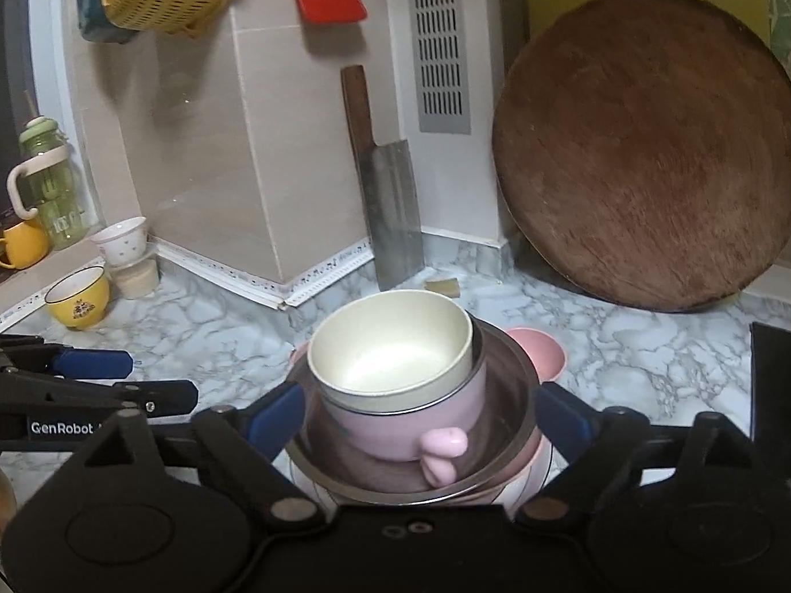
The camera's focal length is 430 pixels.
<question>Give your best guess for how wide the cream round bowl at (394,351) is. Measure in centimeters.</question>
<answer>The cream round bowl at (394,351): about 11.1 cm.</answer>
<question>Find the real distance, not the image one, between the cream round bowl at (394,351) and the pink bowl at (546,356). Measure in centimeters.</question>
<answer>Approximately 13.5 cm.</answer>
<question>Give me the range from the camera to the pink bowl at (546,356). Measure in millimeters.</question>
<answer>Close to 363 mm.</answer>
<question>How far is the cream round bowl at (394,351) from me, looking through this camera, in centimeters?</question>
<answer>Approximately 33.1 cm.</answer>
